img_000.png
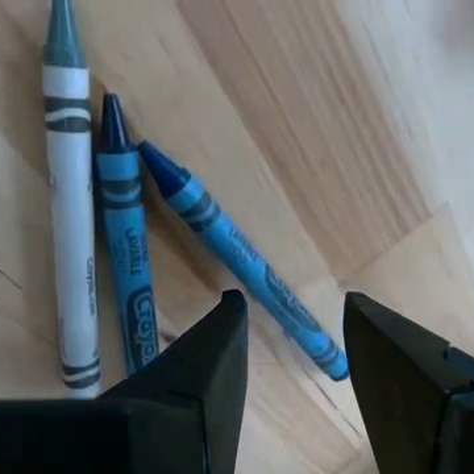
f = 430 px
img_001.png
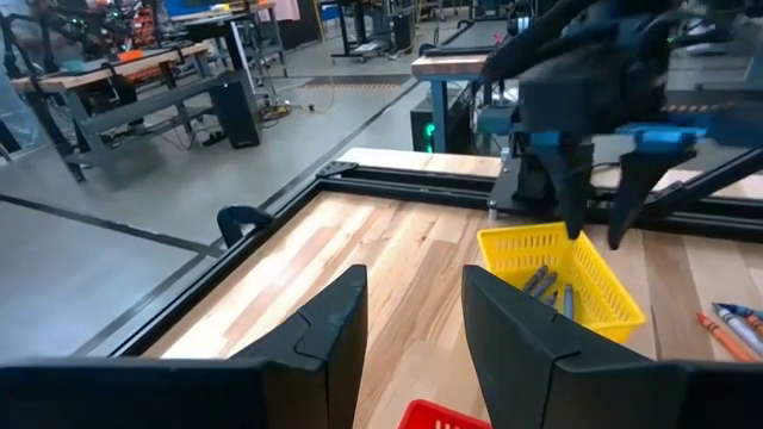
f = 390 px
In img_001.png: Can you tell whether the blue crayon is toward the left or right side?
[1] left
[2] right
[2]

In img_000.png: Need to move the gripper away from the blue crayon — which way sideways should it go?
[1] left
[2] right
[2]

